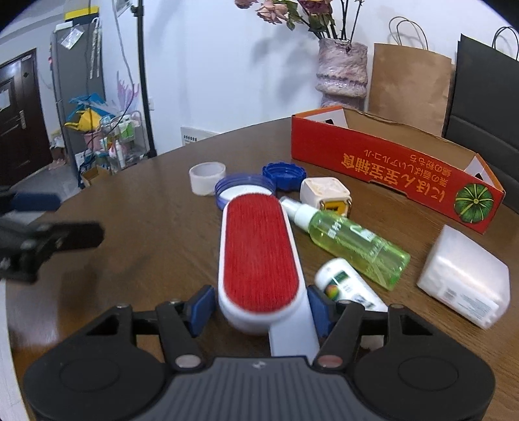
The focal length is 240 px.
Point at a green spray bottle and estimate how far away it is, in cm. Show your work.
Position in the image: (354, 243)
Edge pixels: (331, 253), (351, 220)
Span in the image = sqrt((351 - 331)^2 + (253 - 220)^2) = 39 px
Real span: about 3.1 cm
Distance = focal length * real span / span in the image = 240 * 3.1 / 39 = 19.1 cm
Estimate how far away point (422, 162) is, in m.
0.24
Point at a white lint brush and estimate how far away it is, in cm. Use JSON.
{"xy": [259, 249], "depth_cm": 14.8}
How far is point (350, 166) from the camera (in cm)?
31.6
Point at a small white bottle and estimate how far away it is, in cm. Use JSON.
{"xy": [344, 285], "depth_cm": 14.0}
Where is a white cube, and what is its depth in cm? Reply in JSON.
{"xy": [326, 194], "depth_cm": 21.9}
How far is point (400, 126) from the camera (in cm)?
41.0
